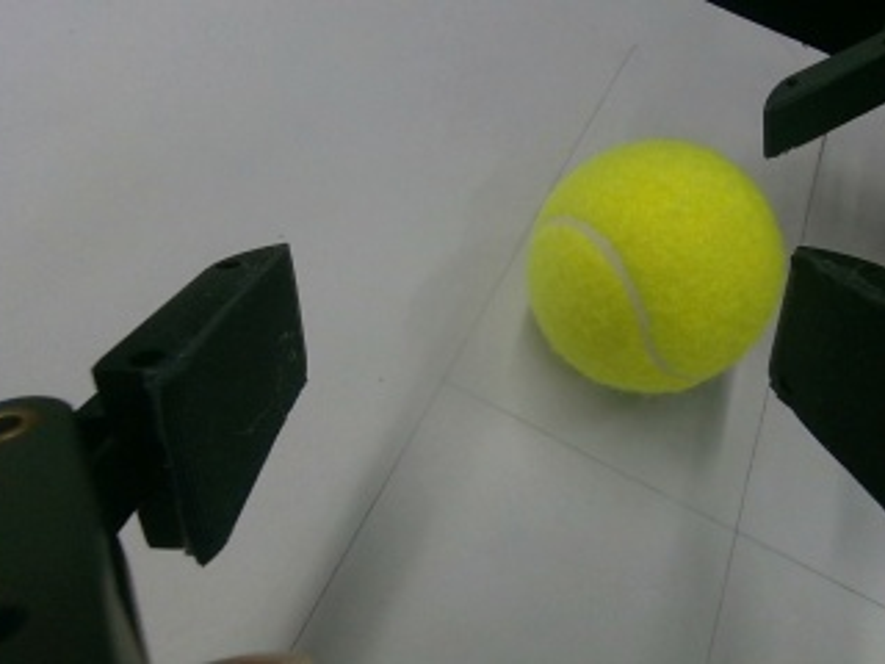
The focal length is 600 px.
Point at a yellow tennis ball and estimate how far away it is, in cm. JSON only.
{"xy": [656, 261], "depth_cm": 13.2}
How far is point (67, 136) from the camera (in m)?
0.185
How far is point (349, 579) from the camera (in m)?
0.142
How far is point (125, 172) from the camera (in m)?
0.183
